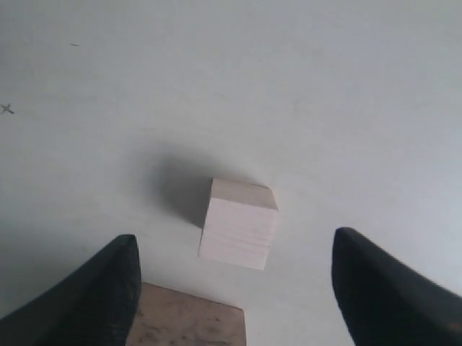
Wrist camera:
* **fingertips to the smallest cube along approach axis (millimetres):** 80
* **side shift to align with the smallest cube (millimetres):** right by 5
